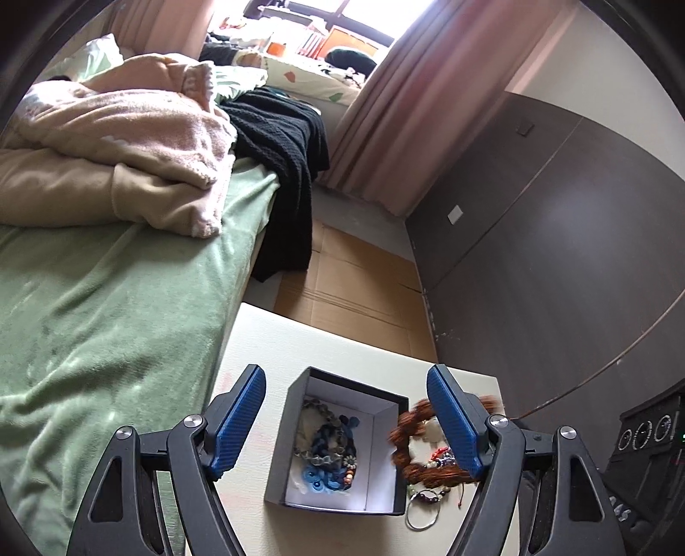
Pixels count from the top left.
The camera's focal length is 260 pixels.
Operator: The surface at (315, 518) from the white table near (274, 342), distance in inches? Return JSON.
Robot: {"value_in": 7.2}
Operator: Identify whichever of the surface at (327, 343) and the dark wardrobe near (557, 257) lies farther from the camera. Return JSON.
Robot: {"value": "dark wardrobe near (557, 257)"}
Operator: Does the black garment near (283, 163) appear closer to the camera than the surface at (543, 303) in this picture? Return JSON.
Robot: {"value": true}
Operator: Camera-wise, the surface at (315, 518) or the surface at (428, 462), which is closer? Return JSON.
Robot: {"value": "surface at (315, 518)"}
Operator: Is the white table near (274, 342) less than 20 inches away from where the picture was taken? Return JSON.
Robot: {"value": true}
